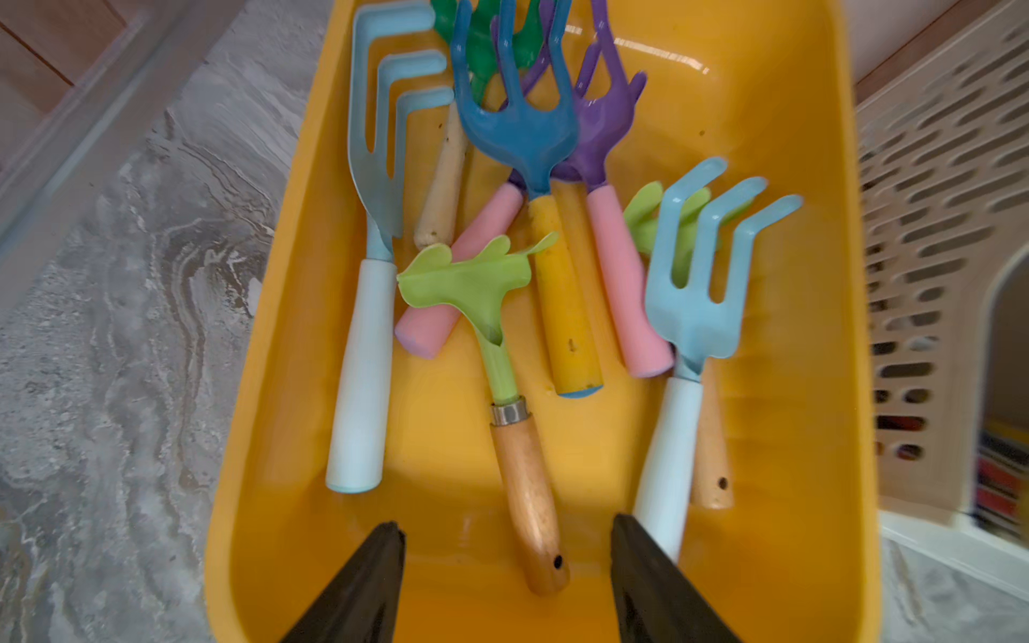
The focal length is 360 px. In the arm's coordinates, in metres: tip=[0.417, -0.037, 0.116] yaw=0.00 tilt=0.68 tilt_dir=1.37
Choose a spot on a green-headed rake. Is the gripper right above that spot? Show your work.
Green-headed rake: pixel (523, 490)
Where the gripper would land: (477, 469)
Offset right in the picture ≈ 0.020 m
Offset up in the picture ≈ -0.005 m
Picture right, in the arm's axes = (cos(yaw), sin(yaw)) = (cos(0.00), sin(0.00)) = (1.000, 0.000)
Picture up, in the arm's axes = (-sin(yaw), cos(yaw)) = (0.000, 1.000)
Move = offset right × picture right + offset up × picture up = 0.020 × (1.000, 0.000) + (-0.005) × (0.000, 1.000) = (0.020, -0.005) m
Target = tip + move = (0.417, -0.037) + (0.020, -0.005) = (0.437, -0.042) m
Distance to move = √(0.020² + (-0.005)²) = 0.021 m
Lined up (within 0.02 m)? 0.021 ≥ 0.02, so no
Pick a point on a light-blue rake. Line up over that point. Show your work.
Light-blue rake: pixel (695, 312)
Where the gripper would land: (477, 469)
Offset right in the picture ≈ 0.116 m
Offset up in the picture ≈ 0.077 m
Picture right, in the arm's axes = (cos(yaw), sin(yaw)) = (cos(0.00), sin(0.00)) = (1.000, 0.000)
Picture up, in the arm's axes = (-sin(yaw), cos(yaw)) = (0.000, 1.000)
Move = offset right × picture right + offset up × picture up = 0.116 × (1.000, 0.000) + 0.077 × (0.000, 1.000) = (0.116, 0.077) m
Target = tip + move = (0.417, -0.037) + (0.116, 0.077) = (0.533, 0.040) m
Distance to move = √(0.116² + 0.077²) = 0.139 m
Lined up already (within 0.02 m)? 0.139 ≥ 0.02, so no
